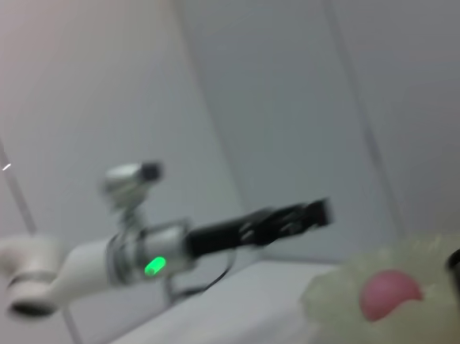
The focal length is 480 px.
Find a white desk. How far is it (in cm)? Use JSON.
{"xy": [214, 333], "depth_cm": 70.7}
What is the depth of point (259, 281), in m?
0.871
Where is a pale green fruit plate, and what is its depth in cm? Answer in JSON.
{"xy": [341, 312], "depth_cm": 53.8}
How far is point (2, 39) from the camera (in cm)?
82.4
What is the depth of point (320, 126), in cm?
72.8
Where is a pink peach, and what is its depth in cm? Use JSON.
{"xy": [389, 295], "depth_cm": 53.8}
